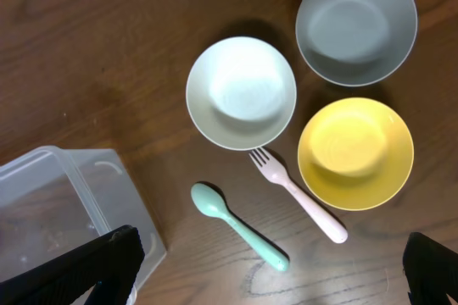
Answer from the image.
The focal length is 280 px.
Q1. Would the centre of the photo get closer to the container at (70, 198) if the container at (70, 198) were nudged slightly rightward?
A1. yes

Q2. If this image were split down the middle into two tiles, which tile would hold the part of the container at (70, 198), left or right?
A2. left

Q3. Seen from the camera, would moving rightward make the gripper's sideways miss of the yellow cup worse?
A3. no

Q4. If this photo were flipped horizontally, would the yellow cup appear on the left or right side of the gripper?
A4. left

